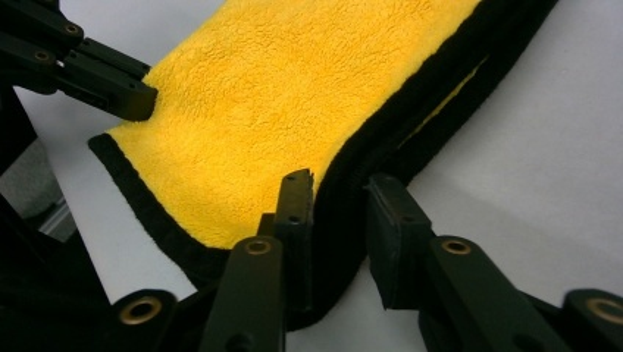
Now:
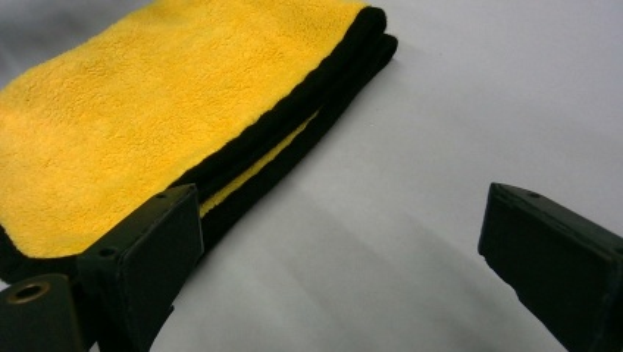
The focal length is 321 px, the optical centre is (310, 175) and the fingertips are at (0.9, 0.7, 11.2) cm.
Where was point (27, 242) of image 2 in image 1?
[200, 231]
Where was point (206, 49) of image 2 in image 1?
[334, 13]
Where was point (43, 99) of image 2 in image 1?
[174, 96]
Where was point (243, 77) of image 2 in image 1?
[388, 38]
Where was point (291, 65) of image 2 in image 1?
[444, 14]
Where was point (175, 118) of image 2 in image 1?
[319, 95]
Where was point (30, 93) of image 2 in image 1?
[161, 92]
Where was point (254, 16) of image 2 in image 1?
out of view
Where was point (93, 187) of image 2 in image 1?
[248, 180]
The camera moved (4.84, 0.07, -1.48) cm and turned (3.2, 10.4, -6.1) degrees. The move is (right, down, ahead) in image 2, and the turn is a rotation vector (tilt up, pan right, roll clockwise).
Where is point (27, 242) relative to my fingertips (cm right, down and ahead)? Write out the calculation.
In image 1: (200, 231)
Lens distortion: small
With the camera's turn undone = (200, 231) rotated by (-3.2, -10.4, 6.1) degrees = (121, 239)
Disparity in x = 121 - 27 = 94 px
Pixels from centre = 121 - 310 = -189 px
Depth = (focal length * move right - pixels from centre * move ahead) / disparity = (321 * 4.84 - (-189) * (-1.48)) / 94 = (1553.64 - 279.72) / 94 = 1273.92 / 94 = 13.6 cm
Right of the camera ~ -12.2 cm
Down from the camera ~ 2.9 cm
From the fingertips = (right, down, depth) - fingertips = (-12.2, 2.9, 13.6) - (0.9, 0.7, 11.2) = (-13.1, 2.2, 2.4) cm
Between the fingers? no
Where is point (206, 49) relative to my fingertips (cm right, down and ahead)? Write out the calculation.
In image 1: (334, 13)
Lens distortion: small
With the camera's turn undone = (334, 13) rotated by (-3.2, -10.4, 6.1) degrees = (292, 35)
Disparity in x = 292 - 206 = 86 px
Pixels from centre = 292 - 310 = -18 px
Depth = (focal length * move right - pixels from centre * move ahead) / disparity = (321 * 4.84 - (-18) * (-1.48)) / 86 = (1553.64 - 26.64) / 86 = 1527 / 86 = 17.8 cm
Right of the camera ~ -5.8 cm
Down from the camera ~ -7.1 cm
From the fingertips = (right, down, depth) - fingertips = (-5.8, -7.1, 17.8) - (0.9, 0.7, 11.2) = (-6.7, -7.8, 6.6) cm
Between the fingers? no
